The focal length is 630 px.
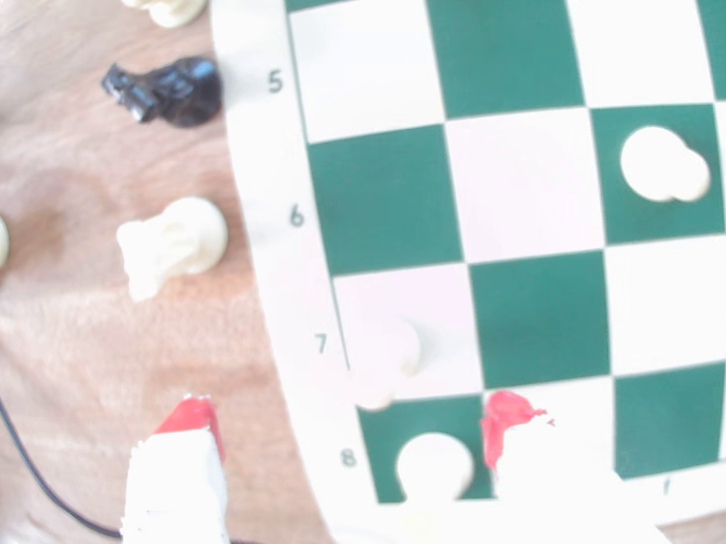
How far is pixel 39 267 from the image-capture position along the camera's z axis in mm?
189

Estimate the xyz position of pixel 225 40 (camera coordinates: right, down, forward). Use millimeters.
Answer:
(-40, -64, 158)

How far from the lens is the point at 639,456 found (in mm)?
164

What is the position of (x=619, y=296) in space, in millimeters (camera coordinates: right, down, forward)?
(68, 7, 155)

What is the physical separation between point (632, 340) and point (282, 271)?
0.322 feet

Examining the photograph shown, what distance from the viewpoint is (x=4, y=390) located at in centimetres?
20.8

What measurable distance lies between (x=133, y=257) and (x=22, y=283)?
0.289ft

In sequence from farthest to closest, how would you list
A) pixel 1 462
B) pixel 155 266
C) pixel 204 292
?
pixel 1 462, pixel 204 292, pixel 155 266

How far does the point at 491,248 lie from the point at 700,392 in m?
0.076

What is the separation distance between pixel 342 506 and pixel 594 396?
0.087 m

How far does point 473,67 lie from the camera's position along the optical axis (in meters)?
0.148

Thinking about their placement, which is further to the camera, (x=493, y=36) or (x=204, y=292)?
(x=204, y=292)

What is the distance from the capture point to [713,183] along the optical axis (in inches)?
5.59

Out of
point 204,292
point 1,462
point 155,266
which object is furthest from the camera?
point 1,462

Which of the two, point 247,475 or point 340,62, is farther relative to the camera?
point 247,475

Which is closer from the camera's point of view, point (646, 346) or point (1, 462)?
point (646, 346)

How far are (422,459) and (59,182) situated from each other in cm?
14.6

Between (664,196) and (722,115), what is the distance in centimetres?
3.0

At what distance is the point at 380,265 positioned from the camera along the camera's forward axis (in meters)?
0.165

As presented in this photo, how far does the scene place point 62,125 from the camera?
174mm

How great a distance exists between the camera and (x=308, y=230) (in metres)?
0.166

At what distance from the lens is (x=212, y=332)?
181mm

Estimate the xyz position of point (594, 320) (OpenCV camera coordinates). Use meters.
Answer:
(0.061, 0.013, 0.157)
